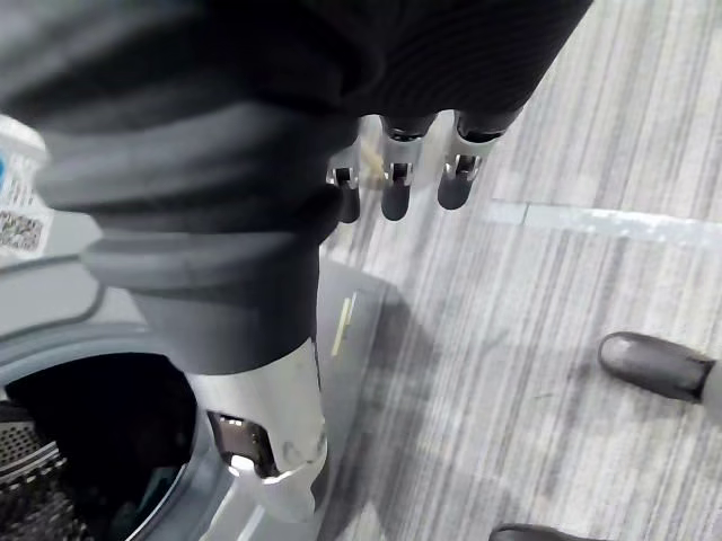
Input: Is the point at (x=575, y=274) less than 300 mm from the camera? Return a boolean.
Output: false
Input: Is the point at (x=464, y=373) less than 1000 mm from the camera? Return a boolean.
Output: true
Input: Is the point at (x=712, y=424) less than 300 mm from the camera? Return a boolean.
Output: false
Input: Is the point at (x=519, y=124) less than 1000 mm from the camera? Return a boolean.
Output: true
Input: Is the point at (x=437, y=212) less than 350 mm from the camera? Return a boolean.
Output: false
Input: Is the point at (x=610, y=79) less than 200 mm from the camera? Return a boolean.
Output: false
